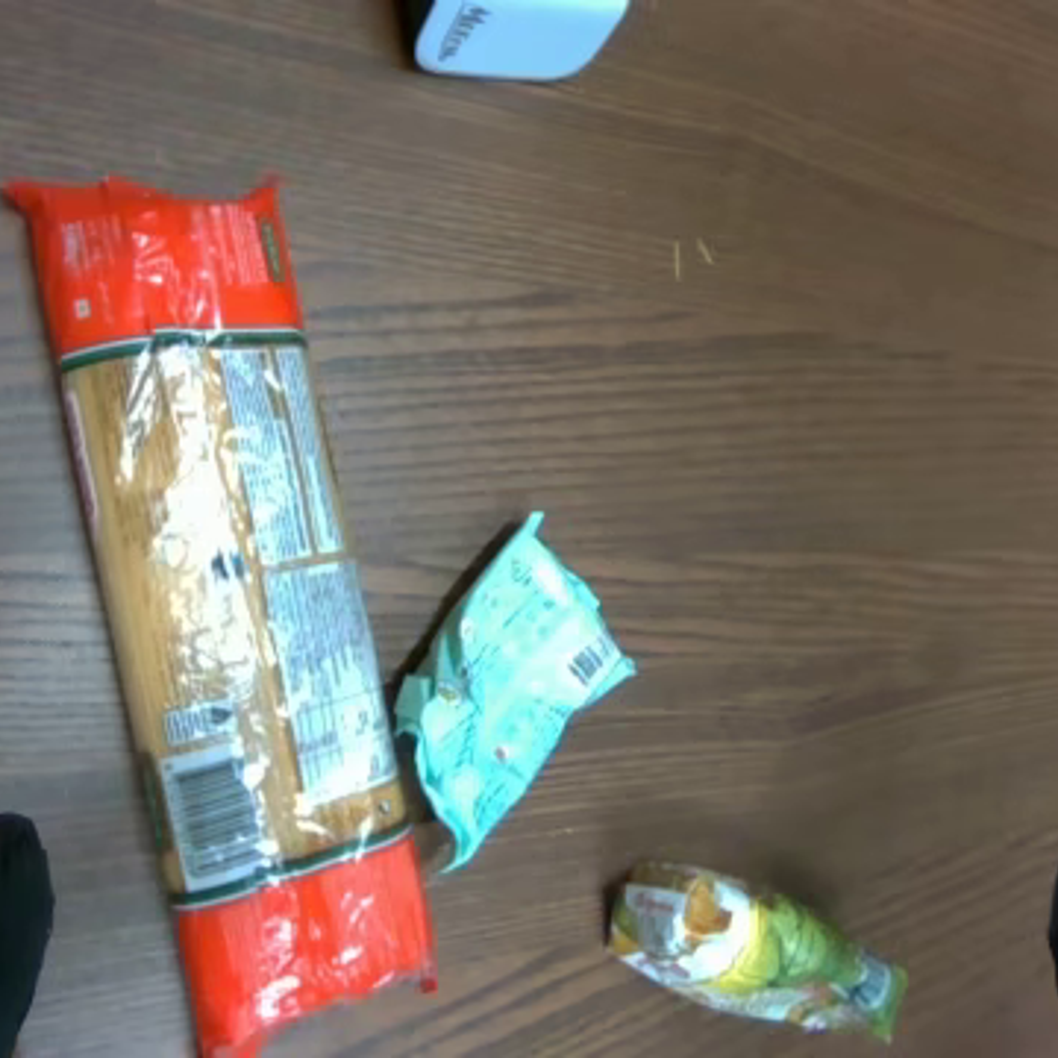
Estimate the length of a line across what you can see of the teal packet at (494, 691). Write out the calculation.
Physical span ≈ 6.4 cm
Opposite edges: (436, 639), (554, 744)
Span in pixels = √((554 - 436)² + (744 - 639)²) = 158 px
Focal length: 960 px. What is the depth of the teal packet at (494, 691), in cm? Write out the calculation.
Distance from the camera = focal length · physical span / span in pixels = 960 · 6.4 / 158 = 38.9 cm
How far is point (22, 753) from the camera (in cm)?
31.0
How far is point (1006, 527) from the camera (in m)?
0.573
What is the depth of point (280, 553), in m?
0.326
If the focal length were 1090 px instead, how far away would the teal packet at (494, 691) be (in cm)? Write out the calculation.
Distance from the camera = focal length · physical span / span in pixels = 1090 · 6.4 / 158 = 44.2 cm
